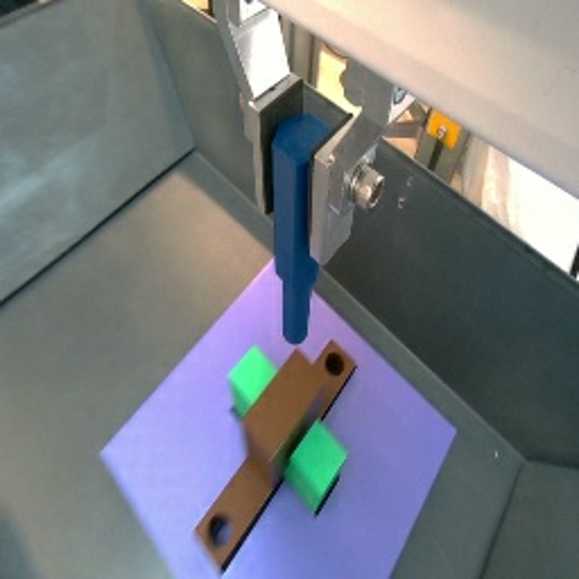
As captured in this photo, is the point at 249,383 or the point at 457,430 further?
the point at 457,430

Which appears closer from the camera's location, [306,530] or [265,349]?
[306,530]

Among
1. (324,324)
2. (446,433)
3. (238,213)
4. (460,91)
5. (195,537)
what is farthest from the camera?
(238,213)

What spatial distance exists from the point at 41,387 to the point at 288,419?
1.005 feet

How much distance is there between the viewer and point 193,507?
0.293 m

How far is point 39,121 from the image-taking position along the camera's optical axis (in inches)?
17.51

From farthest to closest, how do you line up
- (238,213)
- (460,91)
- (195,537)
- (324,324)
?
(238,213) → (324,324) → (195,537) → (460,91)

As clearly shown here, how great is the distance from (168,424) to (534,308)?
34.1cm

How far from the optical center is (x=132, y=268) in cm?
46.2

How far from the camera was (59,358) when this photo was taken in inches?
15.90

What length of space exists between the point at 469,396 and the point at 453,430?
0.080 meters

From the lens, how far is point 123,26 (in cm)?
49.5

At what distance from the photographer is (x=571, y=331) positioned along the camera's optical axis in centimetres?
30.0

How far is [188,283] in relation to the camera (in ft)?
1.487

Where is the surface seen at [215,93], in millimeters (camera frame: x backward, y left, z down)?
(-477, 91, -199)

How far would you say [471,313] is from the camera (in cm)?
35.9

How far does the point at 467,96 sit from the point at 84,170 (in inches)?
20.45

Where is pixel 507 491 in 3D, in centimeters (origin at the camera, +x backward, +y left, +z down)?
(-35.9, -23.1, 15.6)

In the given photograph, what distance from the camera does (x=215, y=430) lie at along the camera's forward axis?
321 millimetres

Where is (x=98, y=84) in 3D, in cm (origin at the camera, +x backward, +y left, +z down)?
(-48.1, 25.4, -21.1)

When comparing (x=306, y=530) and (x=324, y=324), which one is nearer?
(x=306, y=530)

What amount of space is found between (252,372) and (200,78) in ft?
1.135

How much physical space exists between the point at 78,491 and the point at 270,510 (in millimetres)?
199
